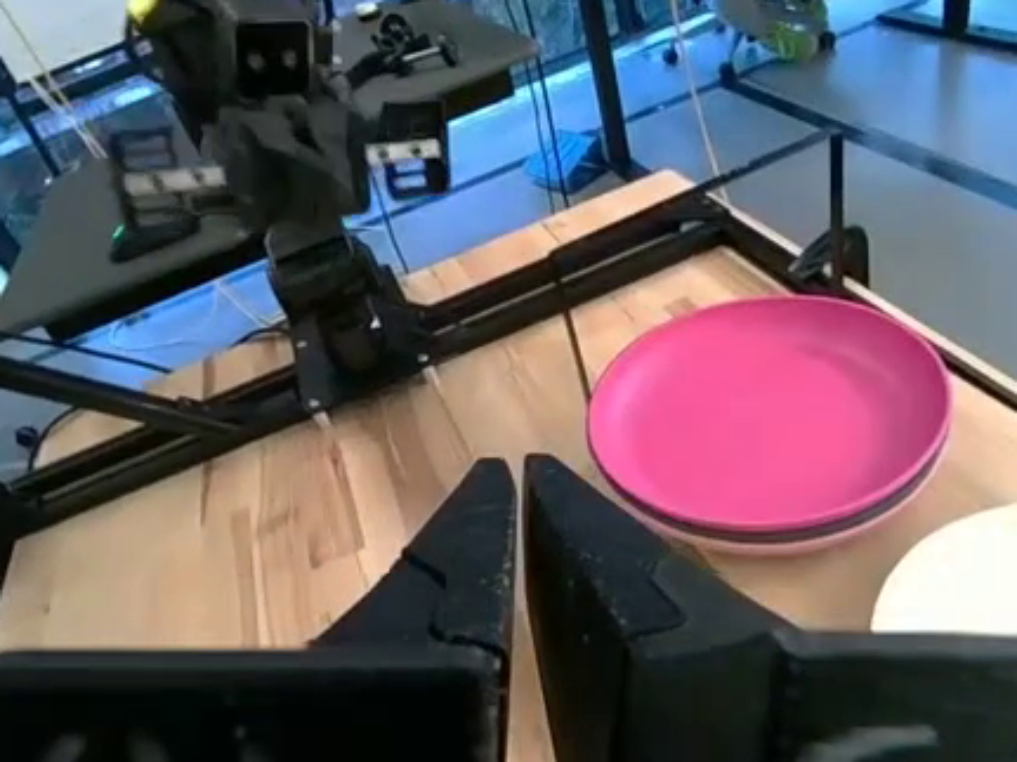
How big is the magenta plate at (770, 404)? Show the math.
True size ≈ 18.8 cm
Edges: (588, 423), (949, 423)
Size in pixels = 949 - 588 = 361 px
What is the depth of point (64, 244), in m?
1.12
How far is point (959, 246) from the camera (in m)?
1.97
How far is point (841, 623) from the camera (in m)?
0.36
